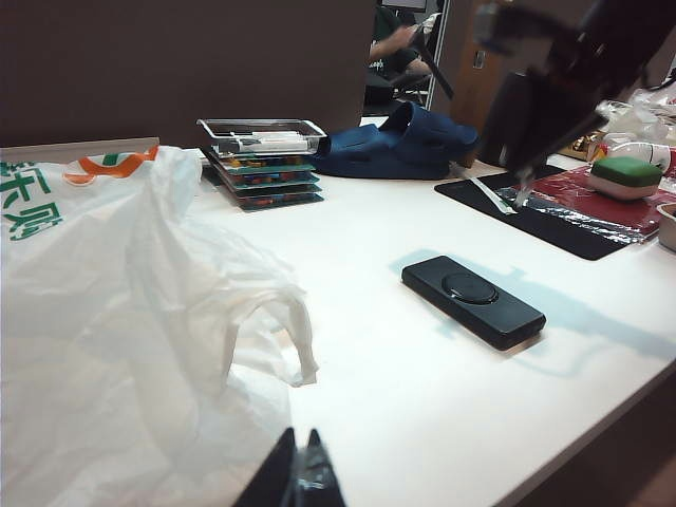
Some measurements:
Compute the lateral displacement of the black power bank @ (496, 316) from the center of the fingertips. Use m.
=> 0.149 m right
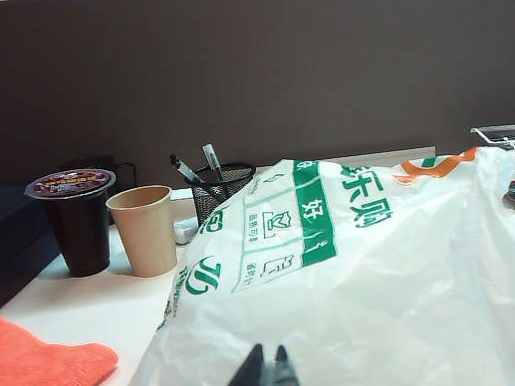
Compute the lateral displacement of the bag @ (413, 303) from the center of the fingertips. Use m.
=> 0.065 m right
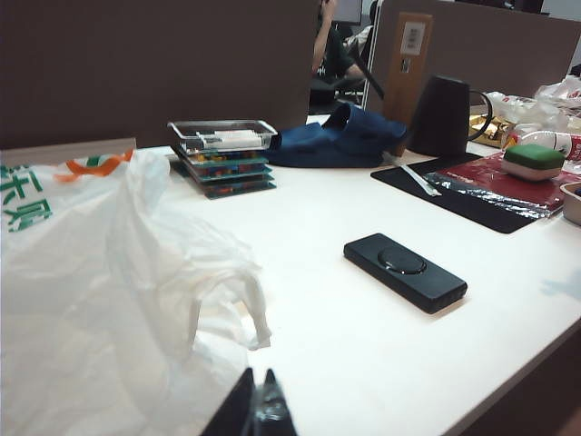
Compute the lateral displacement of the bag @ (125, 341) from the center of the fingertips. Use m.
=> 0.102 m left
